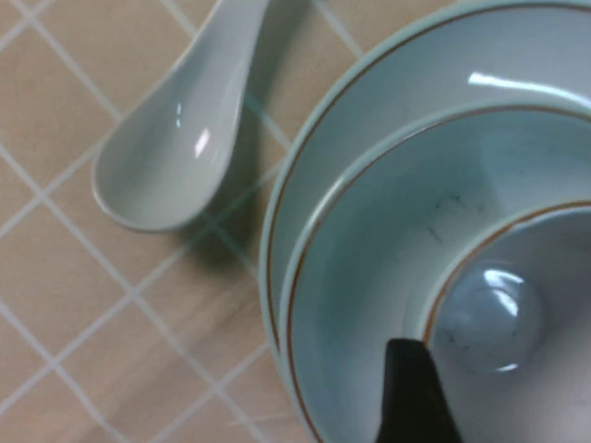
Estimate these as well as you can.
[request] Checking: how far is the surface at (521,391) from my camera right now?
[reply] 194 mm
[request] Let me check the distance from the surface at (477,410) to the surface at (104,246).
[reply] 144 mm
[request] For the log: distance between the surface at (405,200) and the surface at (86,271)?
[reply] 118 mm
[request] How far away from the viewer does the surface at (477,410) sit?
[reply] 195 mm
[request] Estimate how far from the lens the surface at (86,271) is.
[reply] 211 mm
